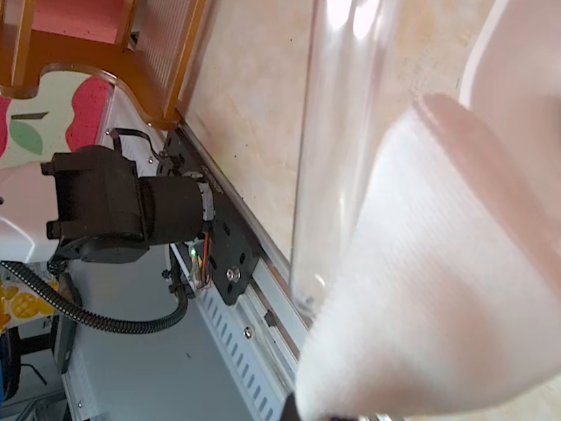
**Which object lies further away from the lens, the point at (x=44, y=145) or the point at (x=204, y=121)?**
The point at (x=44, y=145).

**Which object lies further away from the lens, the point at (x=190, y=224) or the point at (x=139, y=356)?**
The point at (x=139, y=356).

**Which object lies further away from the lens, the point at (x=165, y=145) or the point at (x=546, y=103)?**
The point at (x=165, y=145).

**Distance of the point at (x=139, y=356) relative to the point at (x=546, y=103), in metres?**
0.559 m.

